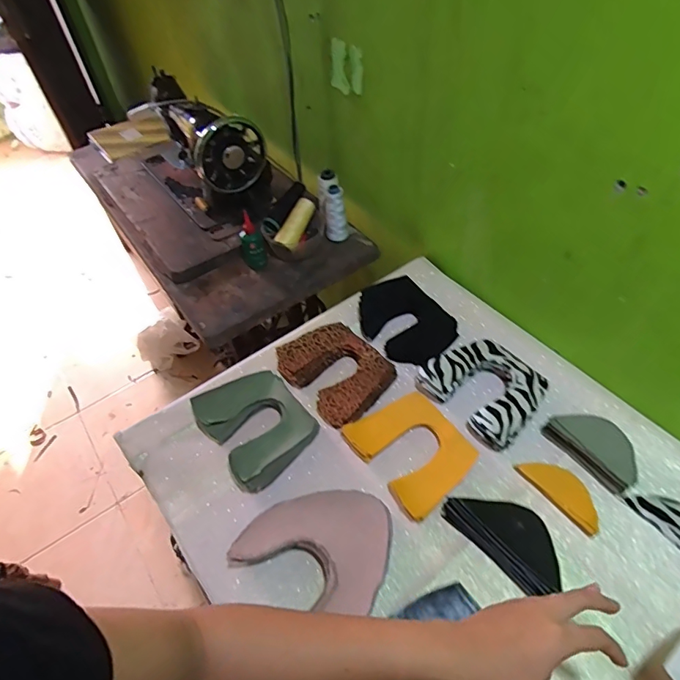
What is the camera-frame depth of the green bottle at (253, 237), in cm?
89.8
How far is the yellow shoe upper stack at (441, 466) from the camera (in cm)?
64.6
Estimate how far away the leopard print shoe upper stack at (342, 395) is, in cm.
73.6
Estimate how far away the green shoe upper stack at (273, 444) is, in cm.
67.6
